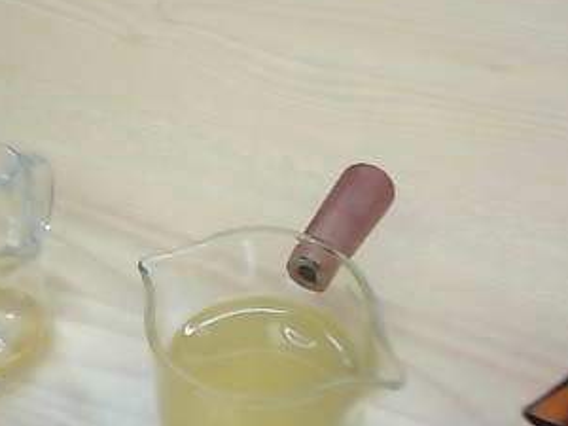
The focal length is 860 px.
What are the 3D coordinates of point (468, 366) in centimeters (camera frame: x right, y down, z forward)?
(5.8, 4.9, 27.8)

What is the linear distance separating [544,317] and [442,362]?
4.1 centimetres

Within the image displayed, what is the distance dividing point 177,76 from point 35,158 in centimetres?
8.0

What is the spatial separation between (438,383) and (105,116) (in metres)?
0.185

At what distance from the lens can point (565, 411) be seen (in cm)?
20.5

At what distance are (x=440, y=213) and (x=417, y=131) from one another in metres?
0.049

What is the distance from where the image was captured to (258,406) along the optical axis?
0.218 meters

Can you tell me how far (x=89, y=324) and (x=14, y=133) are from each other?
0.377ft

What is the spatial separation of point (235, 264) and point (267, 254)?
1.3 centimetres

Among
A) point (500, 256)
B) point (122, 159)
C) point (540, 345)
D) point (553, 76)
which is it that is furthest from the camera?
point (553, 76)

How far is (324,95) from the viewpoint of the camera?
15.11 inches

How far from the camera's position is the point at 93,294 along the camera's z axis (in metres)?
0.296

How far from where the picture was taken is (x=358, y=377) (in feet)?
0.851

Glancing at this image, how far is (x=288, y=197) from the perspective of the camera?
0.335 m

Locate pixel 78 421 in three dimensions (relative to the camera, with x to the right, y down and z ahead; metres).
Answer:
(-0.063, 0.064, 0.258)

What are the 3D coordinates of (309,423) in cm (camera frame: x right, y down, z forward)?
(0.7, 5.6, 22.7)

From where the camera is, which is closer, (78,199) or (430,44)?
(78,199)

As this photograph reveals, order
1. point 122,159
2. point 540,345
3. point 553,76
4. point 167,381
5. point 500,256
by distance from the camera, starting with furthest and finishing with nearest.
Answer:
1. point 553,76
2. point 122,159
3. point 500,256
4. point 540,345
5. point 167,381

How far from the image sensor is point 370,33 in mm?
420

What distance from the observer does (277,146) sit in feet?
1.174

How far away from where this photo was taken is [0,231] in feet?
1.036

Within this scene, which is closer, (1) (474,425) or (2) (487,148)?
(1) (474,425)

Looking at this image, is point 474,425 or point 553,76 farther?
point 553,76
